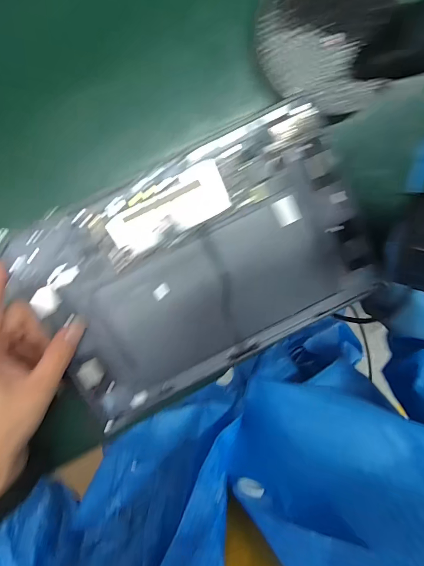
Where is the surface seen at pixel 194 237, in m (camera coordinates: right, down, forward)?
(-0.014, -0.035, 0.267)

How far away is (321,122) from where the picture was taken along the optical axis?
25.5 centimetres

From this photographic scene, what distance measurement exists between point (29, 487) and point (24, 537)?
0.110 ft

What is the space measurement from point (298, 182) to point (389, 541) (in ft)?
0.782

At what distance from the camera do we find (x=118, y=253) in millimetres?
260

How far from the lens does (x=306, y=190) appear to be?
10.82 inches

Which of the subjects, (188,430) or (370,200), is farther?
(188,430)

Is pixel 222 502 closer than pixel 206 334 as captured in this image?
Yes

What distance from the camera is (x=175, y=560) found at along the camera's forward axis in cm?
20.3

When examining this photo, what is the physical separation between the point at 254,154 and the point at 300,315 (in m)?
0.134

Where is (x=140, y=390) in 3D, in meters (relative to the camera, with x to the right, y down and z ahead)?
(-0.059, 0.088, 0.288)

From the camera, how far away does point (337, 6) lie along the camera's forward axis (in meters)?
0.254

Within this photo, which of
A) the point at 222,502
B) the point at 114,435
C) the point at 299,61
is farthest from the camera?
the point at 114,435

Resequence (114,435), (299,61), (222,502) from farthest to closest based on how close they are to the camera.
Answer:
(114,435) > (299,61) > (222,502)

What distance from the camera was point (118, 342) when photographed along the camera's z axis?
0.277m

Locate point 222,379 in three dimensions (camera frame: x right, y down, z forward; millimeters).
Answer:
(11, 98, 360)

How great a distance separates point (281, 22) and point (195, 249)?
0.181m

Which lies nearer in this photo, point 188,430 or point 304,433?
point 304,433

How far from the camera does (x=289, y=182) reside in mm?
268

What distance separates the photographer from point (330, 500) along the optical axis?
0.240 m

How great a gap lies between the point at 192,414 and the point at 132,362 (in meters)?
0.084

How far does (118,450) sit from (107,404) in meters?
0.055

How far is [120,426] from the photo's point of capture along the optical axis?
289 millimetres
